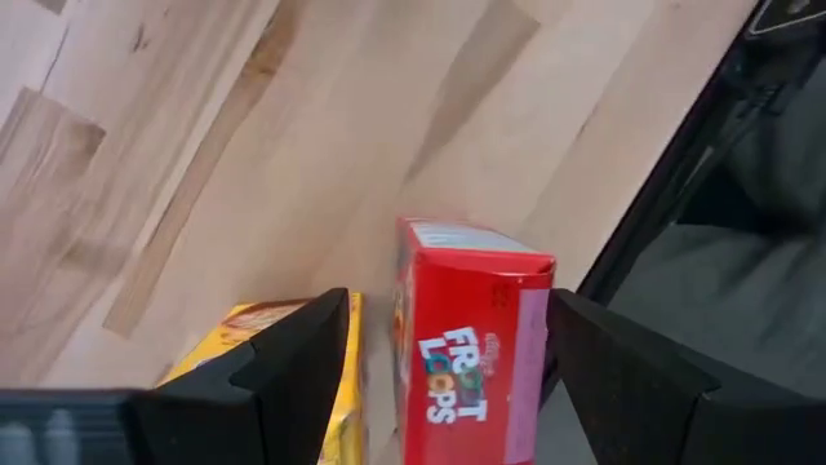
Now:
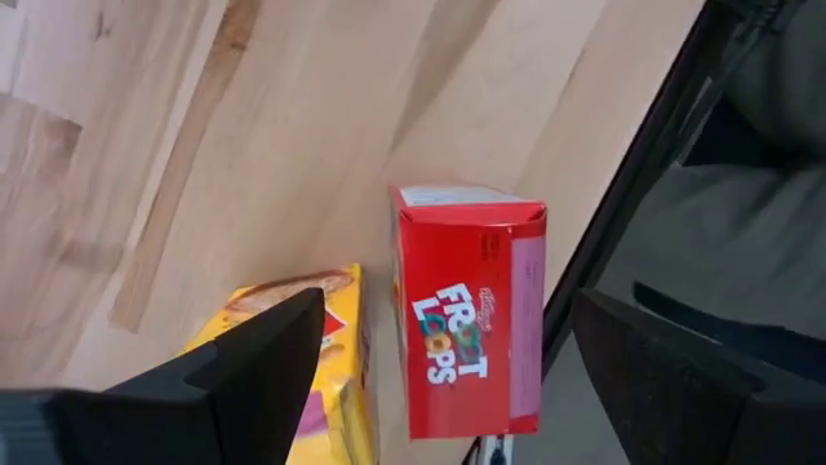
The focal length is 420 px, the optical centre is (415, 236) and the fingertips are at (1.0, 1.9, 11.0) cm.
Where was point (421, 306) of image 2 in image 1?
[427, 345]
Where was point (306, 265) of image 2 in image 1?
[308, 288]
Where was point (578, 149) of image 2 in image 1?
[583, 200]
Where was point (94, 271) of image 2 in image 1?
[96, 272]
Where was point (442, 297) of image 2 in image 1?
[449, 338]
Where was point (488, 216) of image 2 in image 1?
[500, 264]
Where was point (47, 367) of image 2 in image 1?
[32, 367]
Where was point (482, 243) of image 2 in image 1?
[492, 290]
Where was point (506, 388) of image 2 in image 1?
[503, 433]
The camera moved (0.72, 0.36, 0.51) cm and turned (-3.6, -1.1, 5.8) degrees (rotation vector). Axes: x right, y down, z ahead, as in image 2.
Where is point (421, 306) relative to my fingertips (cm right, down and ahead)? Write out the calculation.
Match in image 1: (427, 345)
Lens distortion: small
Without the rotation = (427, 345) rotated by (3.6, 1.1, -5.8) degrees = (444, 315)
Parallax in x = 444 − 421 = 23 px
Pixels from centre = 444 − 415 = 29 px
Depth = (focal length × move right − pixels from centre × move ahead) ÷ parallax = (420 × 0.72 − 29 × 0.51) ÷ 23 = (302.4 − 14.79) ÷ 23 = 287.61 ÷ 23 = 12.5 cm
Right of the camera = (x − centre x) × depth ÷ focal length = (421 − 415) × 12.5 ÷ 420 = 0.2 cm
Down from the camera = (y − centre y) × depth ÷ focal length = (306 − 236) × 12.5 ÷ 420 = 2.1 cm
Offset = (right, down, depth) − fingertips = (0.2, 2.1, 12.5) − (1.0, 1.9, 11.0) = (-0.8, 0.2, 1.5) cm
Between the fingers? maybe
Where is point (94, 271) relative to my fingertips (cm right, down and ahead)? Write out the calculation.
Match in image 1: (96, 272)
Lens distortion: small
Without the rotation = (96, 272) rotated by (3.6, 1.1, -5.8) degrees = (114, 276)
Parallax in x = 114 − 94 = 20 px
Pixels from centre = 114 − 415 = -301 px
Depth = (focal length × move right − pixels from centre × move ahead) ÷ parallax = (420 × 0.72 − (-301) × 0.51) ÷ 20 = (302.4 − (-153.51)) ÷ 20 = 455.91 ÷ 20 = 22.8 cm
Right of the camera ≈ -17.7 cm
Down from the camera ≈ 2.0 cm
Offset = (right, down, depth) − fingertips = (-17.7, 2.0, 22.8) − (1.0, 1.9, 11.0) = (-18.7, 0.1, 11.8) cm
Between the fingers? no
